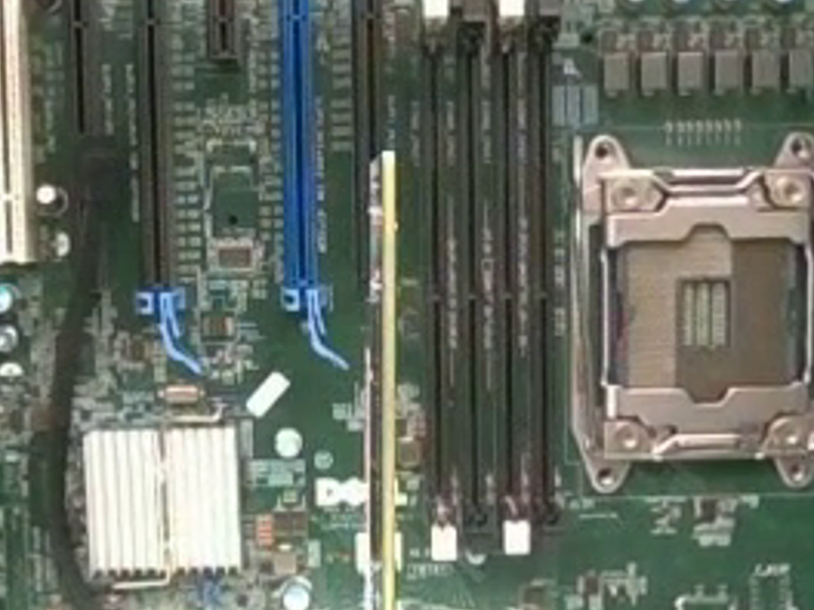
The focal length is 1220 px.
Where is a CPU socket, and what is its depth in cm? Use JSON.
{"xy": [701, 281], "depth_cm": 34.9}
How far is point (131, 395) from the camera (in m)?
0.357
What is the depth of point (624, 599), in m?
0.359
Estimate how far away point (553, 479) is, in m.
0.354
